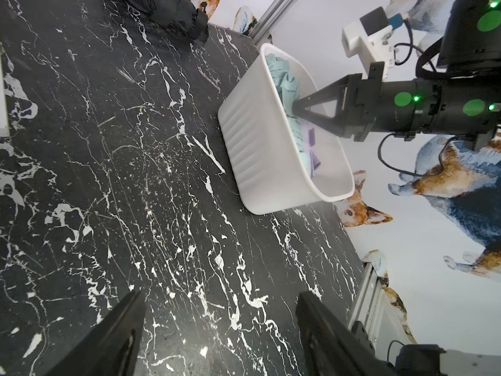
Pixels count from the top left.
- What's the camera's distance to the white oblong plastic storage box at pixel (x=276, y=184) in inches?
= 11.6
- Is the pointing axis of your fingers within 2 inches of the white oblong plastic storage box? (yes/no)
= no
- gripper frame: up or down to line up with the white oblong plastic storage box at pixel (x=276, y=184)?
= down
